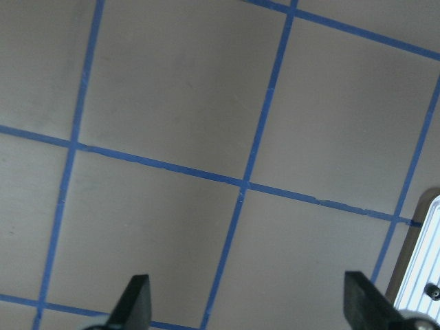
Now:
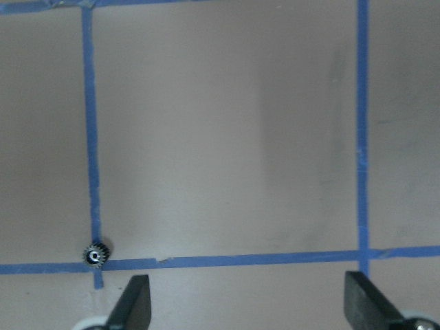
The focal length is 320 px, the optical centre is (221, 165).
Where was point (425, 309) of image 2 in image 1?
[108, 193]
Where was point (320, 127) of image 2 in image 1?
[59, 46]
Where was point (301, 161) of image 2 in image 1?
[41, 66]
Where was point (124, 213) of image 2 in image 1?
out of view
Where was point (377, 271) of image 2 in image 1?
[80, 159]
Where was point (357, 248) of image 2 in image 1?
[68, 139]
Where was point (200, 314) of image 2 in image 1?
out of view
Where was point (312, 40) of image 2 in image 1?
out of view
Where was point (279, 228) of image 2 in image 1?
[15, 110]
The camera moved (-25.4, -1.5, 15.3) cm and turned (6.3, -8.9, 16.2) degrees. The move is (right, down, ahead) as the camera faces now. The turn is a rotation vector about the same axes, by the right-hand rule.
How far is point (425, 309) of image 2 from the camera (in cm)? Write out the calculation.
In image 1: (108, 193)
Lens distortion: small
With the camera's turn undone = (108, 193) rotated by (-6.3, 8.9, -16.2) degrees = (176, 250)
Parallax in x = 176 - 425 = -249 px
Pixels from centre = 176 - 221 = -45 px
Depth = (focal length · move right - pixels from centre · move ahead) / parallax = (320 · (-25.4) - (-45) · 15.3) / (-249) = (-8128 - (-688.5)) / (-249) = -7439.5 / (-249) = 29.9 cm
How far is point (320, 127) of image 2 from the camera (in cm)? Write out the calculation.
In image 1: (59, 46)
Lens distortion: small
With the camera's turn undone = (59, 46) rotated by (-6.3, 8.9, -16.2) degrees = (101, 129)
Parallax in x = 101 - 320 = -219 px
Pixels from centre = 101 - 221 = -120 px
Depth = (focal length · move right - pixels from centre · move ahead) / parallax = (320 · (-25.4) - (-120) · 15.3) / (-219) = (-8128 - (-1836)) / (-219) = -6292 / (-219) = 28.7 cm
